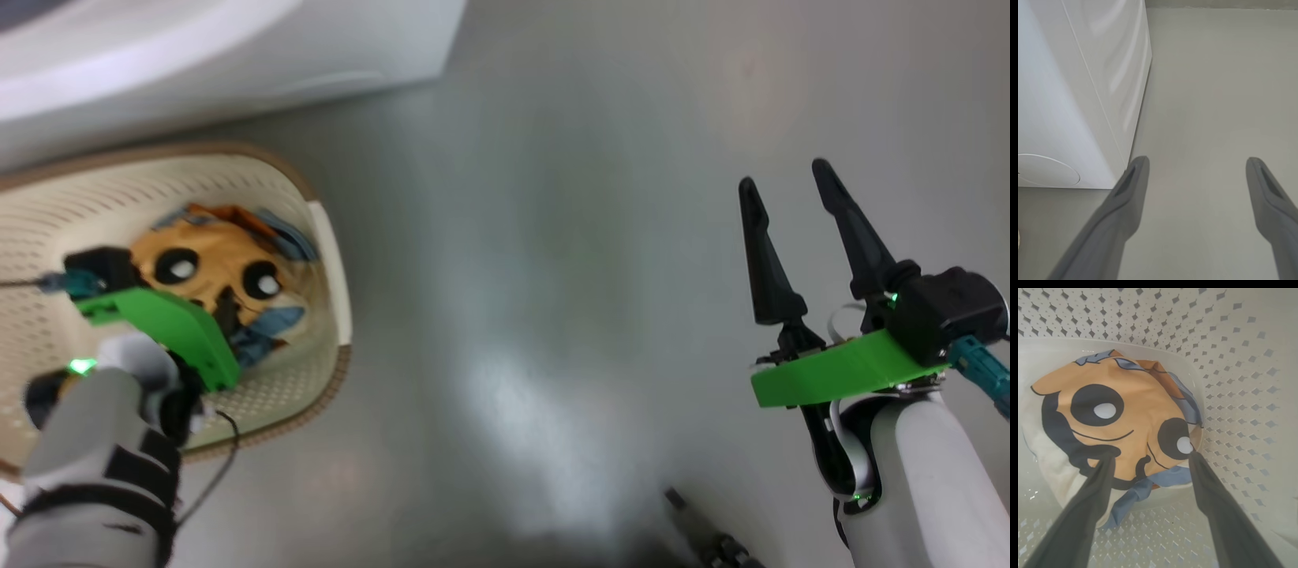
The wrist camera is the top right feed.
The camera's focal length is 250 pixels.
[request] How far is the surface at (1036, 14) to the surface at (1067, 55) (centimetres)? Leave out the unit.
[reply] 5.0
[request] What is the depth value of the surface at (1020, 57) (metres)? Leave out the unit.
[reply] 0.243
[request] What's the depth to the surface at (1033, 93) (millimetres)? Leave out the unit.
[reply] 277
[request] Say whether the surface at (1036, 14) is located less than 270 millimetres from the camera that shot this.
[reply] Yes
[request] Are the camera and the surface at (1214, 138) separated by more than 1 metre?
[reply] No
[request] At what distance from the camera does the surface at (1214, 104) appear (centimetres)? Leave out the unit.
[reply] 59.0
